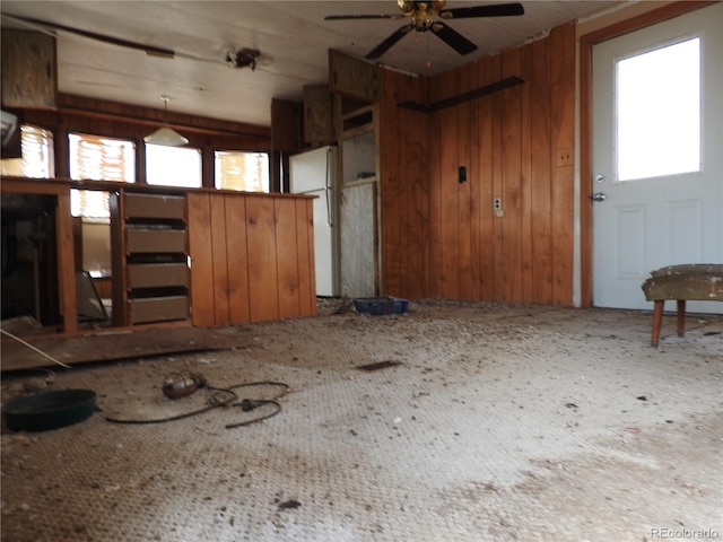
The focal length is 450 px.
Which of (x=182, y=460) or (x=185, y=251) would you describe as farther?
(x=185, y=251)

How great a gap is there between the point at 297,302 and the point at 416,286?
6.60 ft

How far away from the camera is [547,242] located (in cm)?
433

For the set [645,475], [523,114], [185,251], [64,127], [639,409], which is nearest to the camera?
[645,475]

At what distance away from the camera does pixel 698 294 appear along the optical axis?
2.09 meters

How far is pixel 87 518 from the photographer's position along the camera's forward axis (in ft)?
2.82

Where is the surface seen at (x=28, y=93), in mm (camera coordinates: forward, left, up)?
(4273, 3146, 1682)

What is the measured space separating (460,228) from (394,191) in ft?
2.80

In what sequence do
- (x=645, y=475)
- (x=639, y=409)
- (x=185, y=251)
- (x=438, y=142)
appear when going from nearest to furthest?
1. (x=645, y=475)
2. (x=639, y=409)
3. (x=185, y=251)
4. (x=438, y=142)

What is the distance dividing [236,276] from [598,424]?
2.65 metres

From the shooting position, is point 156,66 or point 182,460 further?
point 156,66

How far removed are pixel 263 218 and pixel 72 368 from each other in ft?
5.83

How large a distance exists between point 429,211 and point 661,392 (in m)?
4.03

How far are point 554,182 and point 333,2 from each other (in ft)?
8.36

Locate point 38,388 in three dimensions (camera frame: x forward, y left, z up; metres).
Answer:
(1.71, 1.22, -0.45)

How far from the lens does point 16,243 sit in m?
3.21

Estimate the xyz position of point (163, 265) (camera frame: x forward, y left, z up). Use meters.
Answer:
(3.04, 1.33, 0.03)

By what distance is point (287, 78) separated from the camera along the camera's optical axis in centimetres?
575

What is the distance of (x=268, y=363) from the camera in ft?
6.99

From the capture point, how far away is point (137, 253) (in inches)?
119

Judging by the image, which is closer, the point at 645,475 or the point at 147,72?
the point at 645,475

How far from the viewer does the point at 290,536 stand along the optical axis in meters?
0.80

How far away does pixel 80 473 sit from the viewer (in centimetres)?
104
